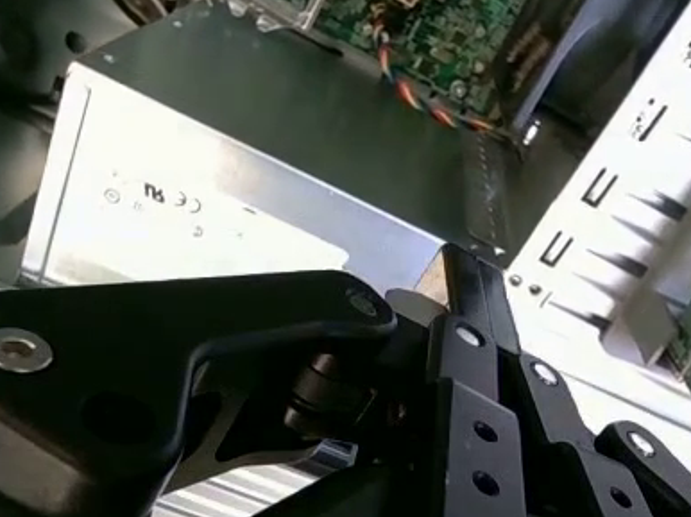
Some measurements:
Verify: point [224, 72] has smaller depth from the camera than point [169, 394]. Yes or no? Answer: no
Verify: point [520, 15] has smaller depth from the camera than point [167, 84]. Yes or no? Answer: no
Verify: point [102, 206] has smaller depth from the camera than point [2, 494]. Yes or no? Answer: no
